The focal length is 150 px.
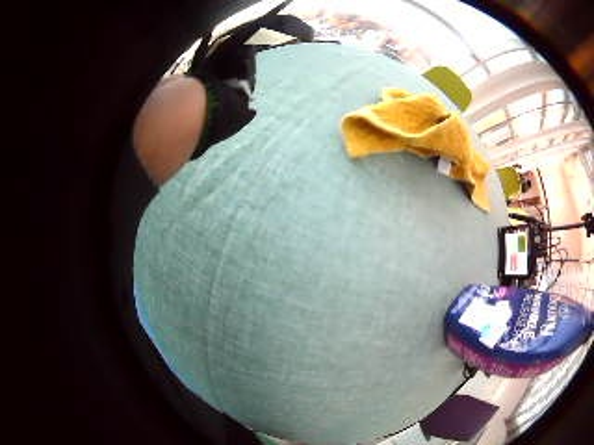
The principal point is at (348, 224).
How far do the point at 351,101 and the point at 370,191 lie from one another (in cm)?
12.2

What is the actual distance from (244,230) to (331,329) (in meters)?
0.091

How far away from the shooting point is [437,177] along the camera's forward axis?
6.71 inches

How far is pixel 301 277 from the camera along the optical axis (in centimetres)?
9.4

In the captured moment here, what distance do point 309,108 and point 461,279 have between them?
276mm

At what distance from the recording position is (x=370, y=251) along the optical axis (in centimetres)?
11.6

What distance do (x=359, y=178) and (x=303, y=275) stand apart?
3.44 inches

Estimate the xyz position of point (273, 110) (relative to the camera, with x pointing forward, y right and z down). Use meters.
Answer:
(0.108, -0.072, -0.111)

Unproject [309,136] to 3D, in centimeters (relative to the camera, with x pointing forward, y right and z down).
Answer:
(11.6, -3.4, -7.7)

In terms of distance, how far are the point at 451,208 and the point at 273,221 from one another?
20.5 cm

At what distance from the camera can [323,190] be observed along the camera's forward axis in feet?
0.367

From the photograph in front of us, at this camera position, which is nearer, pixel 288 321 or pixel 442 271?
pixel 288 321

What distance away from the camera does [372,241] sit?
118 millimetres

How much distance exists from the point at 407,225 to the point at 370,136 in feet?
0.293

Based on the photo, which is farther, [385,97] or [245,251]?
[385,97]

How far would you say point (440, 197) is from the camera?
0.166 metres

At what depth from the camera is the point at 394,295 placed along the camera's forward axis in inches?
4.57

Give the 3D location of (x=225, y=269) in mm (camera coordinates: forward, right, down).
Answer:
(76, -81, 30)

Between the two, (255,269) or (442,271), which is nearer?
(255,269)

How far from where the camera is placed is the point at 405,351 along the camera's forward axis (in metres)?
0.110

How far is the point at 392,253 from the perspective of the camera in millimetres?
123
